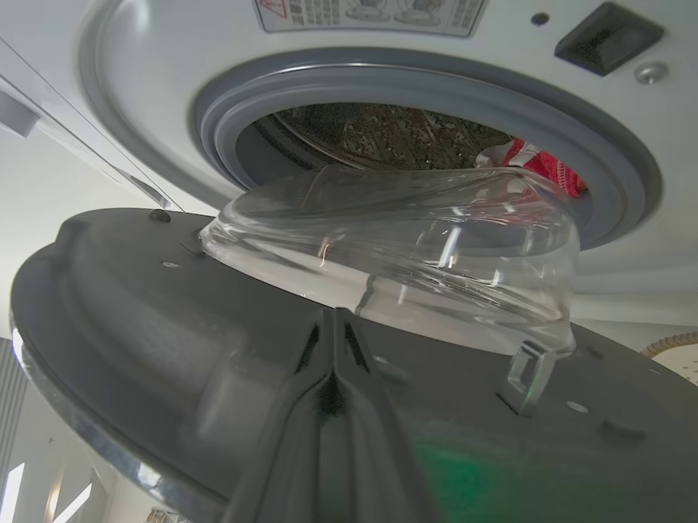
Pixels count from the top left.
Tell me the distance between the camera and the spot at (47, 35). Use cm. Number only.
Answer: 15.1
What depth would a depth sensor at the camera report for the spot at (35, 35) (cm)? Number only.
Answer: 15.3
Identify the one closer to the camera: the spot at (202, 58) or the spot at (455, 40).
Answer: spot at (455, 40)
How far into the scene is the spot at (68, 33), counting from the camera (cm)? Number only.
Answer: 14.4
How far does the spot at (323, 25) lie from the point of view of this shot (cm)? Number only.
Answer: 13.2
